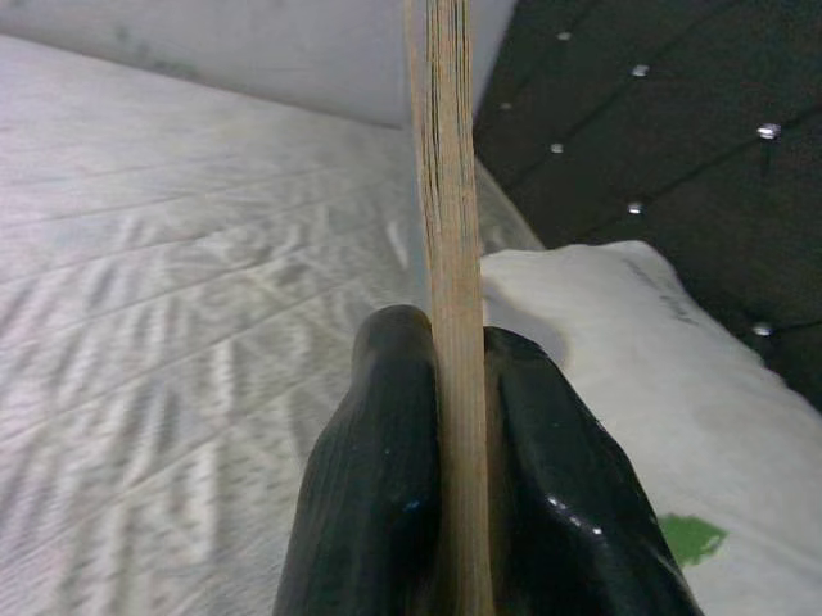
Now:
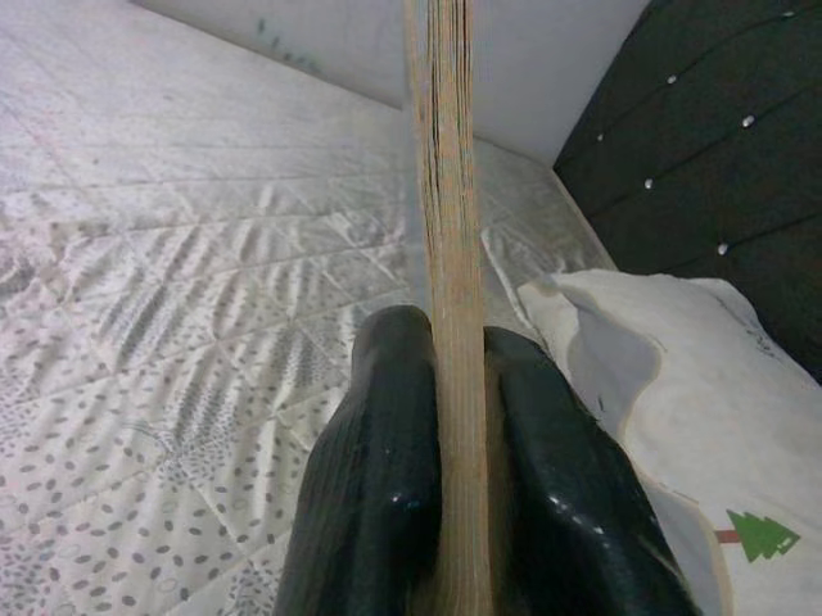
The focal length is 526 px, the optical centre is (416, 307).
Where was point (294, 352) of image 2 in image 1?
[152, 411]
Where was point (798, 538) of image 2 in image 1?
[726, 535]
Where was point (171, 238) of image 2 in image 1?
[1, 297]
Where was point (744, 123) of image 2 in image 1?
[636, 73]
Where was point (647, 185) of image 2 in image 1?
[557, 150]
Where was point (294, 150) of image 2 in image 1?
[165, 169]
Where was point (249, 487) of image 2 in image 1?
[82, 600]
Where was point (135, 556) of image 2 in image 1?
out of view
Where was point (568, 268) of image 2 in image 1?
[487, 250]
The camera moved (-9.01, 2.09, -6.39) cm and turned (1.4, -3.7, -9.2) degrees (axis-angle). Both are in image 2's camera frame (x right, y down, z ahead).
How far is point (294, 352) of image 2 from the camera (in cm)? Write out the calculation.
Match in image 1: (152, 411)
Lens distortion: small
Corrected for the turn = (152, 411) rotated by (-1.4, 3.7, 9.2) degrees = (178, 381)
Parallax in x = 178 - 294 = -116 px
Pixels from centre = 178 - 416 = -238 px
Depth = (focal length * move right - pixels from centre * move ahead) / parallax = (526 * (-9.01) - (-238) * (-6.39)) / (-116) = (-4739.26 - 1520.82) / (-116) = -6260.08 / (-116) = 54.0 cm
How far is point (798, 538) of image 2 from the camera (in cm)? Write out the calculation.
Match in image 1: (726, 535)
Lens distortion: small
Corrected for the turn = (726, 535) rotated by (-1.4, 3.7, 9.2) degrees = (733, 612)
Parallax in y = 612 - 538 = 74 px
Pixels from centre = 612 - 307 = 305 px
Depth = (focal length * move down - pixels from centre * move ahead) / parallax = (526 * 2.09 - 305 * (-6.39)) / 74 = (1099.34 - (-1948.95)) / 74 = 3048.29 / 74 = 41.2 cm
